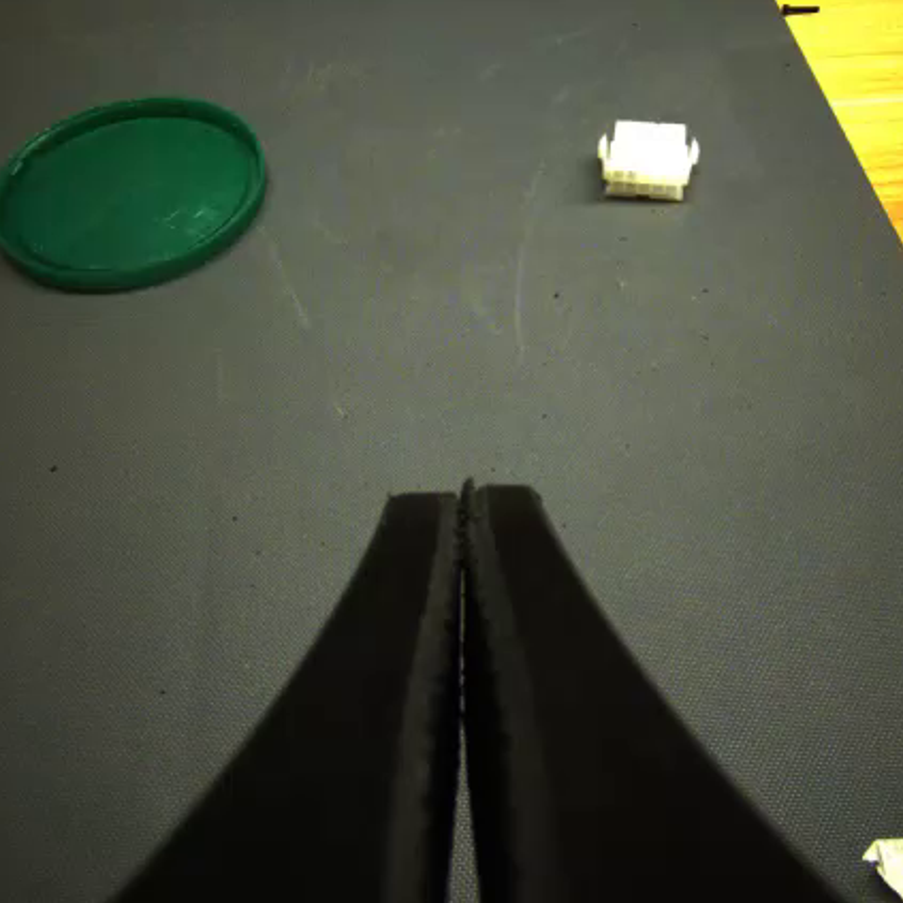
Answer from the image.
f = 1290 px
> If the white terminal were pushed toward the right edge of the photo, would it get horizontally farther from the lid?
yes
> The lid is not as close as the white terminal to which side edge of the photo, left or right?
right
